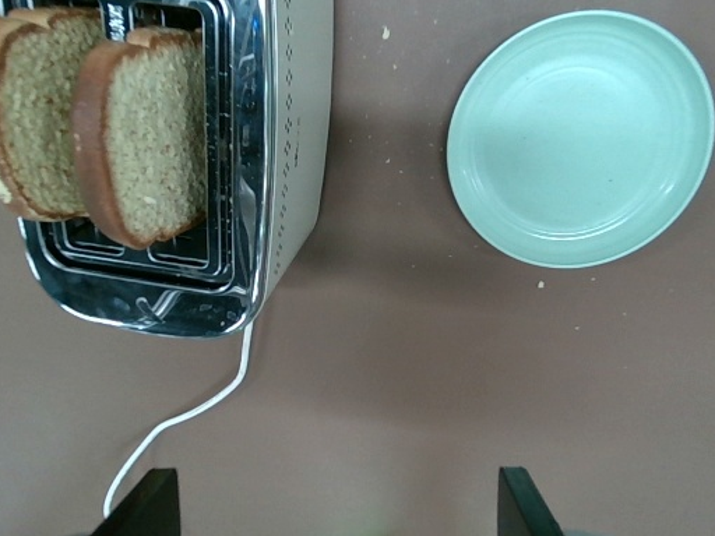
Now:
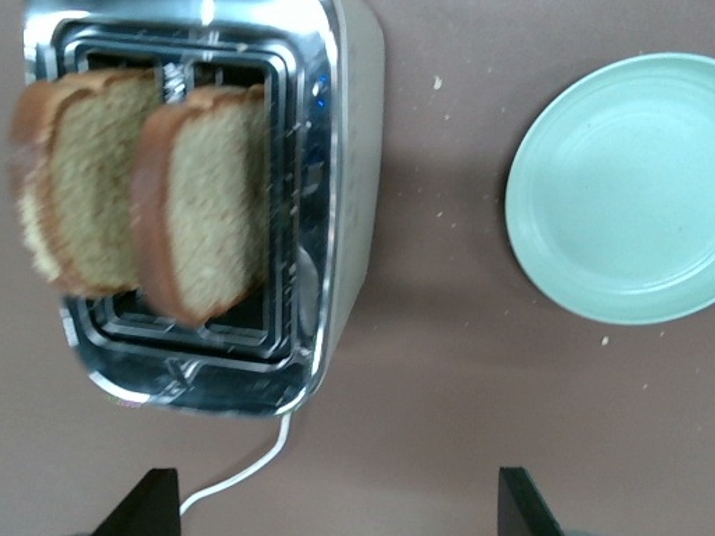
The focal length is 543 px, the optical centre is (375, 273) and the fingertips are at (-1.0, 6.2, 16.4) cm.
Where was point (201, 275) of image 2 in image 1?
[144, 202]
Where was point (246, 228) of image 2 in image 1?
[189, 162]
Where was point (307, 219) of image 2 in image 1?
[243, 155]
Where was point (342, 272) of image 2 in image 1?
[282, 206]
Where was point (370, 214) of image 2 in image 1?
[319, 157]
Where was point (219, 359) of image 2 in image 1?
[167, 284]
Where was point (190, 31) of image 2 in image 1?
out of view
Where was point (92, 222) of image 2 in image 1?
[42, 152]
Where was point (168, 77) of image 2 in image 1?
[110, 17]
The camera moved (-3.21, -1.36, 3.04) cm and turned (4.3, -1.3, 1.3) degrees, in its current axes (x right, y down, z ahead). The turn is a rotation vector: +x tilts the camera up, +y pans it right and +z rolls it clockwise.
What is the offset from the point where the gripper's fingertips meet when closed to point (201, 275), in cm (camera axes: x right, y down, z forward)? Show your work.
In image 1: (144, 202)
Lens distortion: small
With the camera's turn undone = (144, 202) rotated by (-4.3, 1.3, -1.3) degrees = (159, 249)
Disparity in x = 159 - 201 = -42 px
Pixels from centre = 159 - 375 = -216 px
Depth = (focal length * move right - pixels from centre * move ahead) / disparity = (543 * (-3.21) - (-216) * 3.04) / (-42) = (-1743.03 - (-656.64)) / (-42) = -1086.39 / (-42) = 25.9 cm
Right of the camera = (x - centre x) * depth / focal length = (201 - 375) * 25.9 / 543 = -8.3 cm
Down from the camera = (y - centre y) * depth / focal length = (275 - 273) * 25.9 / 543 = 0.1 cm
Offset = (right, down, depth) - fingertips = (-8.3, 0.1, 25.9) - (-1.0, 6.2, 16.4) = (-7.3, -6.1, 9.5) cm
Would the fingertips close on that exact spot? no
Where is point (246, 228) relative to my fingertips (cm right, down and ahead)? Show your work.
In image 1: (189, 162)
Lens distortion: small
With the camera's turn undone = (189, 162) rotated by (-4.3, 1.3, -1.3) degrees = (203, 209)
Disparity in x = 203 - 246 = -43 px
Pixels from centre = 203 - 375 = -172 px
Depth = (focal length * move right - pixels from centre * move ahead) / disparity = (543 * (-3.21) - (-172) * 3.04) / (-43) = (-1743.03 - (-522.88)) / (-43) = -1220.15 / (-43) = 28.4 cm
Right of the camera = (x - centre x) * depth / focal length = (246 - 375) * 28.4 / 543 = -6.7 cm
Down from the camera = (y - centre y) * depth / focal length = (228 - 273) * 28.4 / 543 = -2.4 cm
Offset = (right, down, depth) - fingertips = (-6.7, -2.4, 28.4) - (-1.0, 6.2, 16.4) = (-5.7, -8.6, 12.0) cm
Would the fingertips close on that exact spot? no
